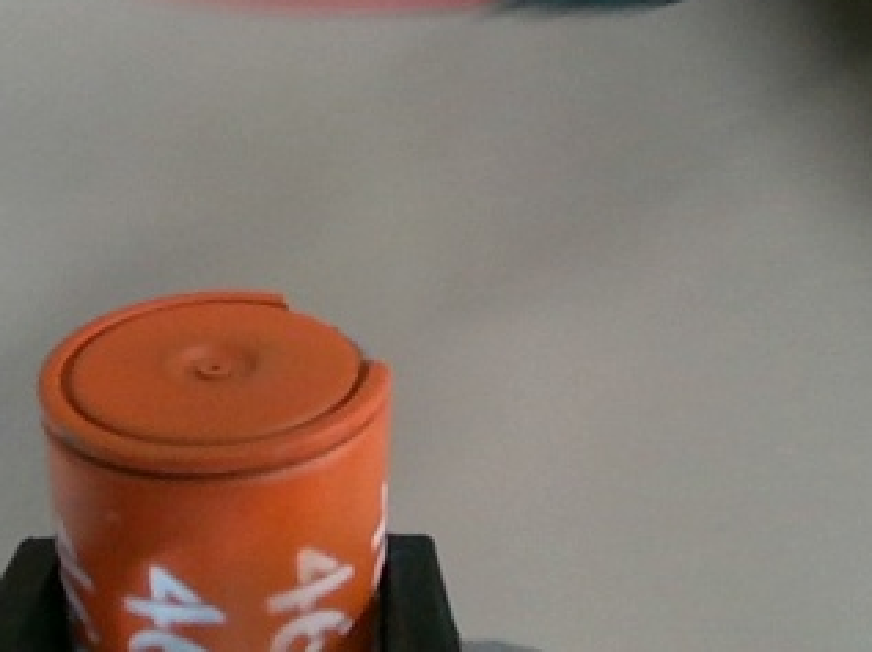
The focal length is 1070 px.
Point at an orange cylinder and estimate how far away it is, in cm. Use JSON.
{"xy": [215, 425], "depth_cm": 12.4}
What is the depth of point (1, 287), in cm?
28.1
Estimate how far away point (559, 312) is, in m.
0.286
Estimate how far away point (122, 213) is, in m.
0.275
